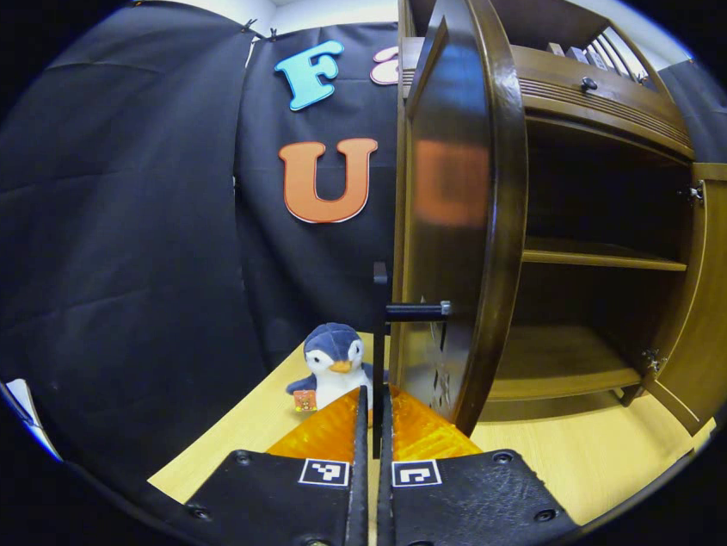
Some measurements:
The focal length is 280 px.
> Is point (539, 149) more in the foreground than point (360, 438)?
No
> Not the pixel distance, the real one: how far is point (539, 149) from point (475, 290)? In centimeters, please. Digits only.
48.5
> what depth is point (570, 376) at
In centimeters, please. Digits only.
38.6
